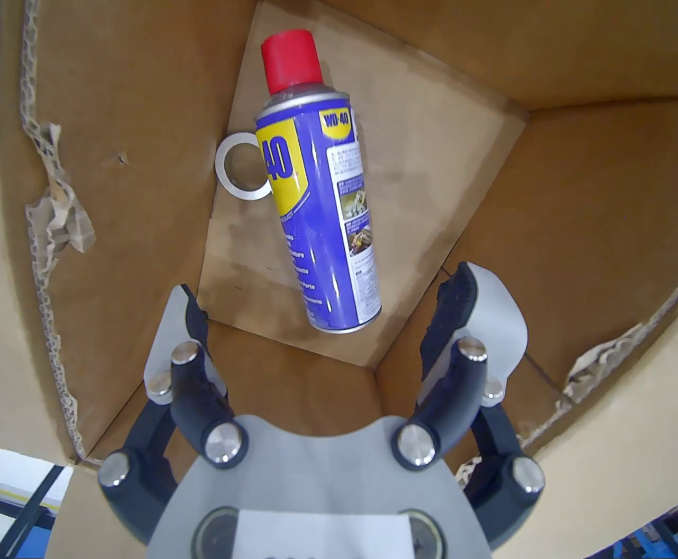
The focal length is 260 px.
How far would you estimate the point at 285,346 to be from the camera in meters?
0.287

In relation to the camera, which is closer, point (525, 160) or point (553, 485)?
point (553, 485)

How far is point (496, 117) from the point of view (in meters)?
0.184

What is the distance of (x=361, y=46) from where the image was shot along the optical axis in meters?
0.168

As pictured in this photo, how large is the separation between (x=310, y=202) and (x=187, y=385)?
0.376 feet

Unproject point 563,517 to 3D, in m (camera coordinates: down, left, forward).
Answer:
(0.152, -0.148, 0.131)

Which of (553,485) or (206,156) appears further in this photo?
(206,156)

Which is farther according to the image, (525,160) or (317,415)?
(317,415)

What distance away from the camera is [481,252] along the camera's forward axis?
0.197 metres

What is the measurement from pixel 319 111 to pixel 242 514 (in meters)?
0.161

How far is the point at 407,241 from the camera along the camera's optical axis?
23.2 centimetres

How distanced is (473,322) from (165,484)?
98mm

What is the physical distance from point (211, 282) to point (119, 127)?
18.0 cm

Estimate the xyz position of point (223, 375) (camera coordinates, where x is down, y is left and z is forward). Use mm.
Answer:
(96, 93, 231)

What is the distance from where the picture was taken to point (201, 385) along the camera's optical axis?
7.4 cm

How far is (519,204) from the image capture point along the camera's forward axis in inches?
6.78

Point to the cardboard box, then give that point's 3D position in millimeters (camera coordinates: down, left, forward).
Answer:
[529,222], at (-32, -136, 160)

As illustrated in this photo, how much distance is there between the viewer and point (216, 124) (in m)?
0.174
